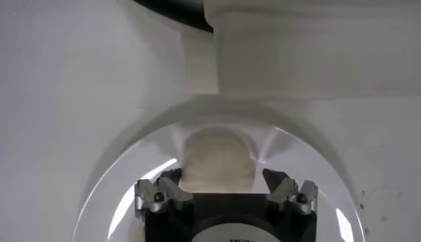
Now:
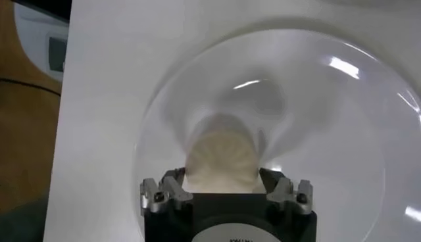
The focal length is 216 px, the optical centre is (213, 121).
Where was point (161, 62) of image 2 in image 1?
[87, 158]
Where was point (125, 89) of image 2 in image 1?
[52, 193]
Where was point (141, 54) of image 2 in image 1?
[64, 154]
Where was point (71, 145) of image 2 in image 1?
out of view
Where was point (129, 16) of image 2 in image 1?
[45, 118]
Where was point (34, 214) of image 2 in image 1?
out of view
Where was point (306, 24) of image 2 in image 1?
[219, 100]
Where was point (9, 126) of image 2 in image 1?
out of view
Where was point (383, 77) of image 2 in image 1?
[292, 142]
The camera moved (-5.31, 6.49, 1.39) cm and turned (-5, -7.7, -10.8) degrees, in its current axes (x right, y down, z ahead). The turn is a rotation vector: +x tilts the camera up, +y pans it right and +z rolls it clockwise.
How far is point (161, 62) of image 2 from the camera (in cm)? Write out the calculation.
In image 1: (87, 158)
Lens distortion: small
Without the rotation = (87, 158) rotated by (5, 7.7, 10.8) degrees = (121, 117)
Disparity in y = 117 − 62 = 55 px
Pixels from centre = 117 − 121 = -4 px
Depth = (focal length × move down − pixels from centre × move ahead) / disparity = (216 × 6.49 − (-4) × 1.39) / 55 = (1401.84 − (-5.56)) / 55 = 1407.4 / 55 = 25.6 cm
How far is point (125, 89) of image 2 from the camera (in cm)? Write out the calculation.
In image 1: (52, 193)
Lens distortion: small
Without the rotation = (52, 193) rotated by (5, 7.7, 10.8) degrees = (88, 142)
Disparity in y = 142 − 89 = 53 px
Pixels from centre = 142 − 121 = 21 px
Depth = (focal length × move down − pixels from centre × move ahead) / disparity = (216 × 6.49 − 21 × 1.39) / 53 = (1401.84 − 29.19) / 53 = 1372.65 / 53 = 25.9 cm
